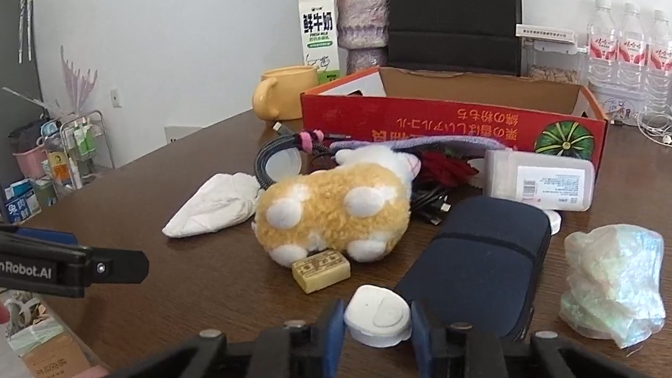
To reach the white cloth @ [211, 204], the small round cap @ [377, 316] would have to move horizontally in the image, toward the left.
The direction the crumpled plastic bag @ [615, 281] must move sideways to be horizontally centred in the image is left.
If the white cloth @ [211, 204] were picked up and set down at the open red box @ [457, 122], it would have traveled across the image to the right.
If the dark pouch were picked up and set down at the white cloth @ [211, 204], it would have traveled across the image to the left.
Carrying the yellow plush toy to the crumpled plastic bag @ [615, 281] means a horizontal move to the right in the frame.
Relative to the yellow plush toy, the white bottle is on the right in the image.
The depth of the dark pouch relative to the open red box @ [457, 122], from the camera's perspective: closer.
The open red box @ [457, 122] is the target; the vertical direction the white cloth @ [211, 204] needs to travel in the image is up.
